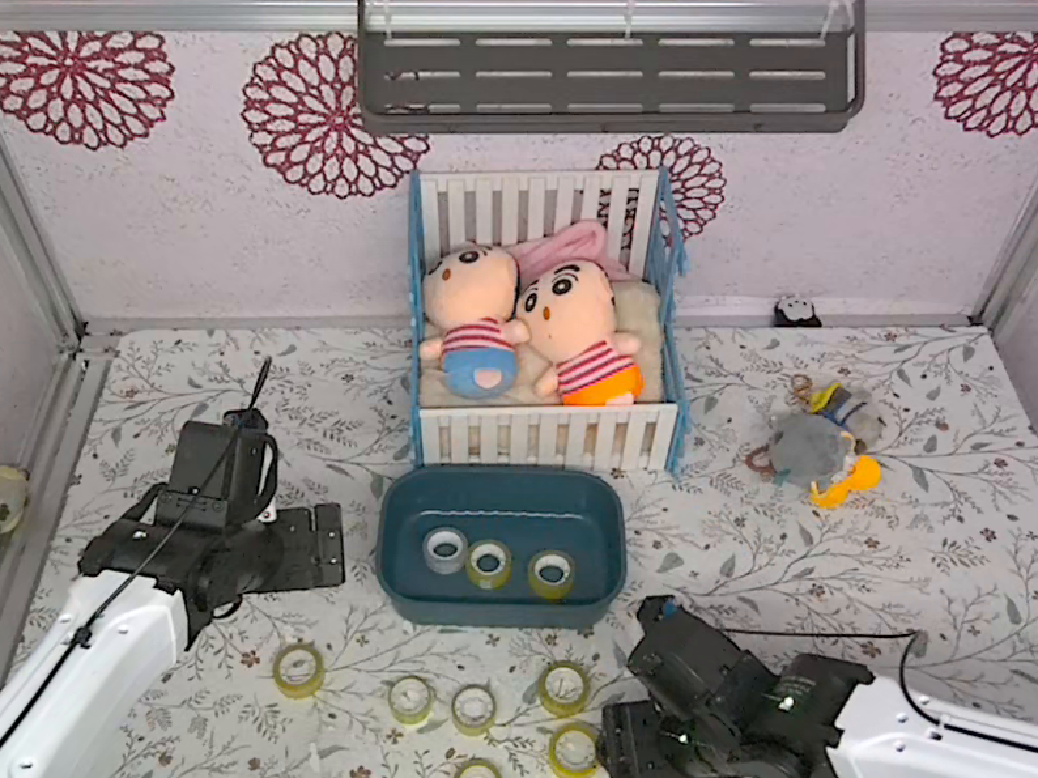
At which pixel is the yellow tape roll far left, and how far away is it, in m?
(298, 670), 0.945 m
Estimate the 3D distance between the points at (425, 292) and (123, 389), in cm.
39.4
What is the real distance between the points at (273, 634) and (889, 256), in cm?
87.1
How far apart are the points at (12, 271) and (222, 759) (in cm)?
65.2
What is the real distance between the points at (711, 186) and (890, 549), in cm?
46.0
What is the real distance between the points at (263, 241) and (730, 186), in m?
0.565
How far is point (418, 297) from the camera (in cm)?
106.8
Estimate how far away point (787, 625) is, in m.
0.972
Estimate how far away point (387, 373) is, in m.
1.191
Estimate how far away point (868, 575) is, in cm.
101.1
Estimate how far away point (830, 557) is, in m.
1.035
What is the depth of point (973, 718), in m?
0.542
